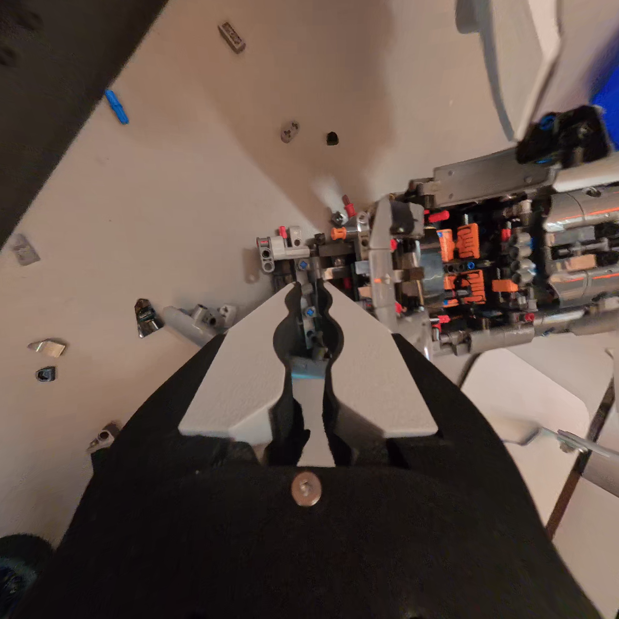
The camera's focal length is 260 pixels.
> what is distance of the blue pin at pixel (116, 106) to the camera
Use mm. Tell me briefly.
149 millimeters.
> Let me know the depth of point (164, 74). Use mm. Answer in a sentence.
It's 159 millimeters away.
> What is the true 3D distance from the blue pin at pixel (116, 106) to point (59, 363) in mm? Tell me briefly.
About 153 millimeters.
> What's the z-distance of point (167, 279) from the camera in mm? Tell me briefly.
167 millimeters from the camera.
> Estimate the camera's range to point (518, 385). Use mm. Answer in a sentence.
Its depth is about 241 millimeters.
